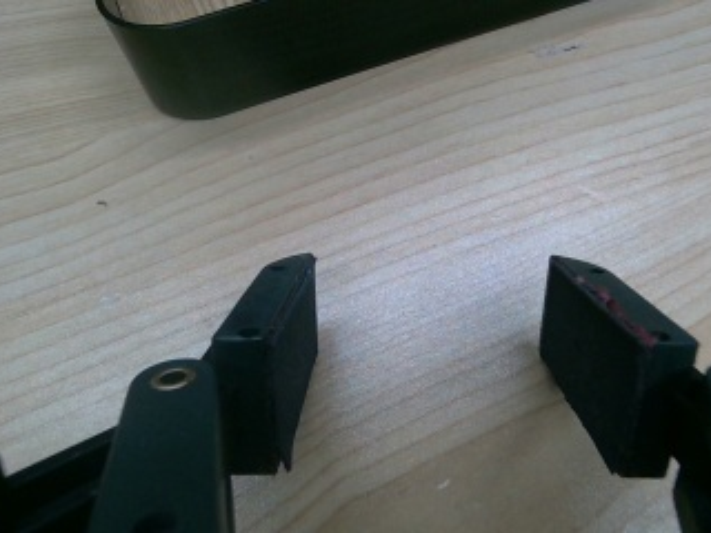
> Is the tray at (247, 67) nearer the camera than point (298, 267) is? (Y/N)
N
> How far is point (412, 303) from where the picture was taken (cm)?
about 11.4 cm
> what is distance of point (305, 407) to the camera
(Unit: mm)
about 103 mm
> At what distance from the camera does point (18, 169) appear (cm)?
about 14.1 cm
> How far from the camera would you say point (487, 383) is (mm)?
about 104 mm
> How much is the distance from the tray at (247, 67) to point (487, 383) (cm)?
about 10.7 cm
